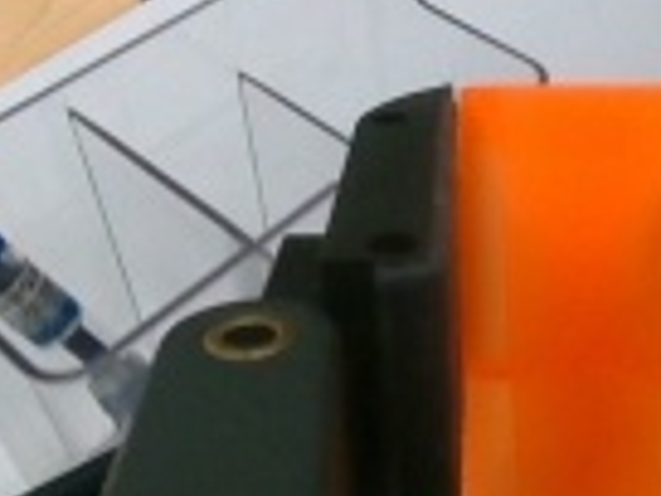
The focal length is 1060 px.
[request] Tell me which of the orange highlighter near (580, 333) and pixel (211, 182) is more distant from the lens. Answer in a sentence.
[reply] The farther one is pixel (211, 182).
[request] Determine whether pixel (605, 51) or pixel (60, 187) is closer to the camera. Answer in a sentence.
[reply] The closer one is pixel (60, 187).
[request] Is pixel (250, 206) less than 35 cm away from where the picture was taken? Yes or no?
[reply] yes
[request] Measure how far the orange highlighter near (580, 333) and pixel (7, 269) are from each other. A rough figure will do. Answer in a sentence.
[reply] My estimate is 14 cm.
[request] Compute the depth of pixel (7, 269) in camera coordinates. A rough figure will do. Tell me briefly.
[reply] Somewhere near 21 cm.
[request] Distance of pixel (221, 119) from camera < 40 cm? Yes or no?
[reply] yes
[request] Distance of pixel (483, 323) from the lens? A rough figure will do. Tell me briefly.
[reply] Depth: 9 cm.
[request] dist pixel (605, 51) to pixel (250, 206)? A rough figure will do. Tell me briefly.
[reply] Estimated: 18 cm.
